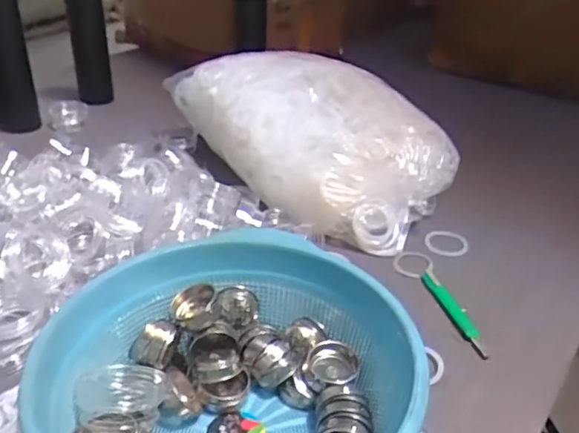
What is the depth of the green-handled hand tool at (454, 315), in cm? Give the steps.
Edge pixels: (424, 271), (488, 356)
Actual size across the line of sight ≈ 12.6 cm
Size in pixels = √((488 - 424)² + (356 - 271)²) = 106 px
Focal length ≈ 590 px
Depth = focal length · actual size / size in pixels = 590 · 12.6 / 106 = 70.1 cm
